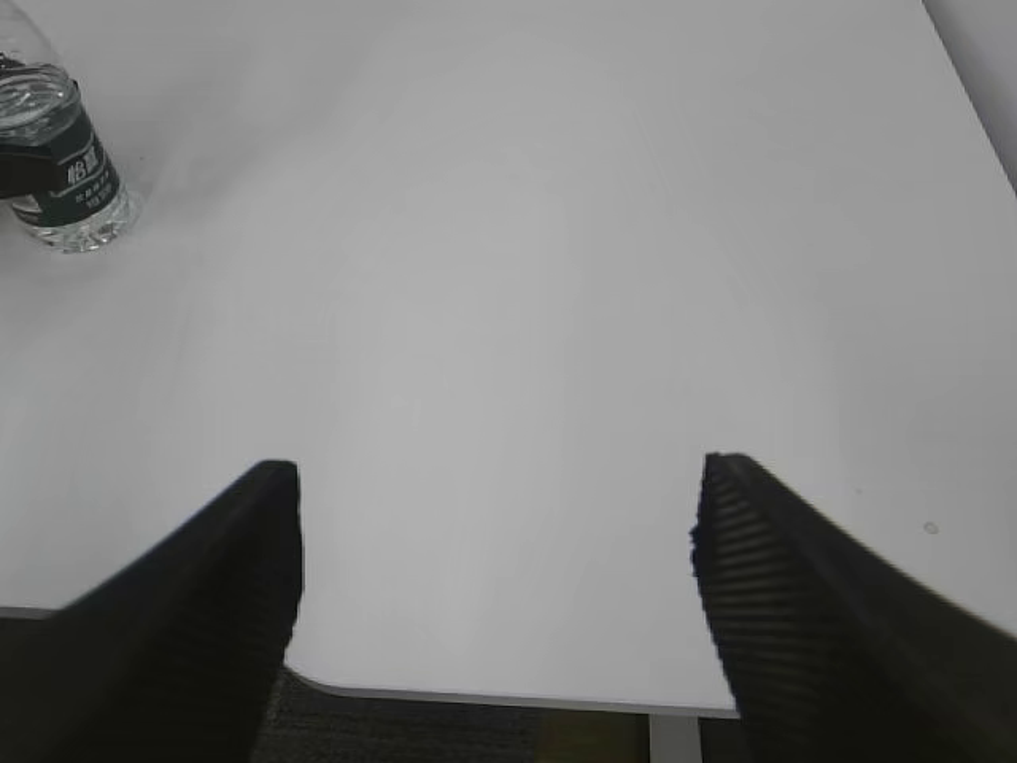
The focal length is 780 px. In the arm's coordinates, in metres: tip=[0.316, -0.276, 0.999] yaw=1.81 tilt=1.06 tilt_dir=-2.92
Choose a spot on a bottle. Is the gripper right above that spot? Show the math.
Bottle: at (62, 177)
Spot straight below the gripper: (472, 760)
Error right in the picture ≈ -0.212 m
Error up in the picture ≈ 0.260 m
Picture right, in the arm's axes = (cos(yaw), sin(yaw)) = (cos(1.81), sin(1.81)) = (-0.237, 0.972)
Picture up, in the arm's axes = (-sin(yaw), cos(yaw)) = (-0.972, -0.237)
Move = error right × picture right + error up × picture up = -0.212 × (-0.237, 0.972) + 0.260 × (-0.972, -0.237) = (-0.202, -0.268) m
New position = tip + move = (0.316, -0.276) + (-0.202, -0.268) = (0.114, -0.544) m
Length of the move = √((-0.202)² + (-0.268)²) = 0.336 m
Lined up (within 0.02 m)? 0.336 ≥ 0.02, so no
